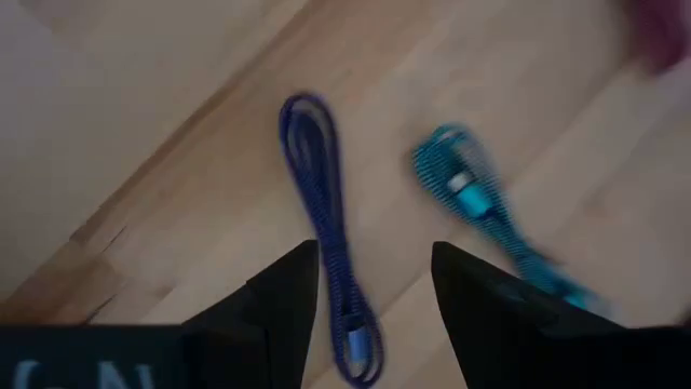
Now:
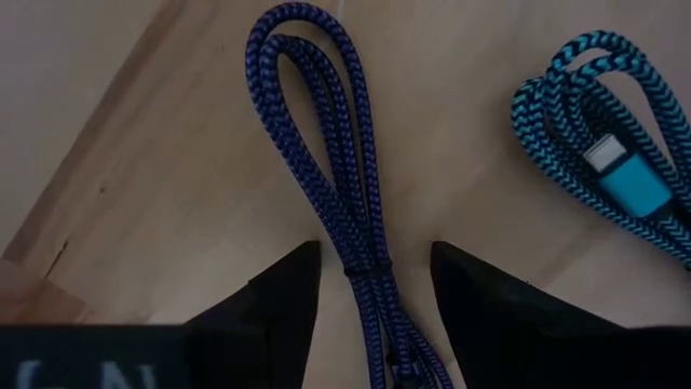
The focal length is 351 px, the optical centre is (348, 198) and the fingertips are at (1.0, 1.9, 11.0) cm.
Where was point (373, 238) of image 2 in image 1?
[339, 229]
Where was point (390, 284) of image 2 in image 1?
[346, 260]
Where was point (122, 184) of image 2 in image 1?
[174, 192]
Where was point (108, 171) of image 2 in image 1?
[164, 183]
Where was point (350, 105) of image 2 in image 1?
[330, 155]
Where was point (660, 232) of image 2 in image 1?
[488, 226]
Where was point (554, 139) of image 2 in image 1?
[436, 177]
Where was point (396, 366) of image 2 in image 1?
[348, 315]
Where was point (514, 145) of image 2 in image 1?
[414, 180]
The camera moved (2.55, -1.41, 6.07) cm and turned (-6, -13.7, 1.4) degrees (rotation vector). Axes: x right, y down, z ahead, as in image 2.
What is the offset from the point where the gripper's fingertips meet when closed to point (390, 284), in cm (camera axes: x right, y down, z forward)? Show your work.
Match in image 1: (346, 260)
Lens distortion: small
Corrected for the turn = (346, 260) rotated by (6, 13.7, -1.4) degrees = (432, 223)
Shift in y = 223 − 284 = -61 px
Pixels from centre = 223 − 198 = 25 px
Depth = (focal length × move down − pixels from centre × move ahead) ÷ shift = (351 × (-1.41) − 25 × 6.07) ÷ (-61) = (-494.91 − 151.75) ÷ (-61) = -646.66 ÷ (-61) = 10.6 cm
Right of the camera = (x − centre x) × depth ÷ focal length = (390 − 348) × 10.6 ÷ 351 = 1.3 cm
Down from the camera = (y − centre y) × depth ÷ focal length = (284 − 198) × 10.6 ÷ 351 = 2.6 cm
From the fingertips = (right, down, depth) − fingertips = (1.3, 2.6, 10.6) − (1.0, 1.9, 11.0) = (0.3, 0.7, -0.4) cm
Between the fingers? yes
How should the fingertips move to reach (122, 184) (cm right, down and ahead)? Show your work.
Match in image 1: (174, 192)
Lens distortion: small
Corrected for the turn = (174, 192) rotated by (6, 13.7, -1.4) degrees = (268, 160)
Shift in x = 268 − 122 = 146 px
Pixels from centre = 268 − 348 = -80 px
Depth = (focal length × move right − pixels from centre × move ahead) ÷ shift = (351 × 2.55 − (-80) × 6.07) ÷ 146 = (895.05 − (-485.6)) ÷ 146 = 1380.65 ÷ 146 = 9.5 cm
Right of the camera = (x − centre x) × depth ÷ focal length = (122 − 348) × 9.5 ÷ 351 = -6.1 cm
Down from the camera = (y − centre y) × depth ÷ focal length = (184 − 198) × 9.5 ÷ 351 = -0.4 cm
From the fingertips = (right, down, depth) − fingertips = (-6.1, -0.4, 9.5) − (1.0, 1.9, 11.0) = (-7.1, -2.3, -1.5) cm
Between the fingers? no
